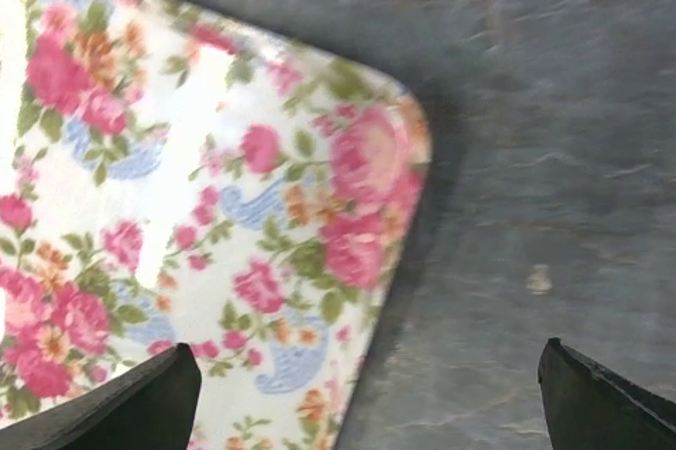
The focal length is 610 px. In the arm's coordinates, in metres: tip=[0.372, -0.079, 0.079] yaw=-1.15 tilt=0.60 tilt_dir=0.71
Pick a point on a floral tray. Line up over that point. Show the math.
Floral tray: at (133, 174)
Going straight down, the gripper lands at: (407, 276)
Offset right in the image ≈ -0.100 m
Offset up in the image ≈ 0.033 m
Image right, in the arm's axes = (cos(yaw), sin(yaw)) = (cos(-1.15), sin(-1.15)) = (0.408, -0.913)
Image up, in the arm's axes = (-sin(yaw), cos(yaw)) = (0.913, 0.408)
Move = offset right * image right + offset up * image up = -0.100 * (0.408, -0.913) + 0.033 * (0.913, 0.408) = (-0.011, 0.105) m
New position = tip + move = (0.372, -0.079) + (-0.011, 0.105) = (0.361, 0.026) m
Distance to move = sqrt((-0.011)^2 + 0.105^2) = 0.106 m
Lined up before the move (within 0.02 m)? 0.106 >= 0.02, so no
